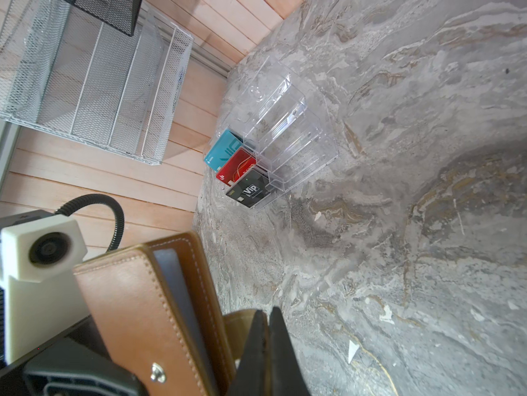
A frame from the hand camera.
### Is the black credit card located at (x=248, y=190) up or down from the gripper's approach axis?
down

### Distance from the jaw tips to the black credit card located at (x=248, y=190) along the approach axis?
269 millimeters

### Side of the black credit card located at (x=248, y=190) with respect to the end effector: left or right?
left

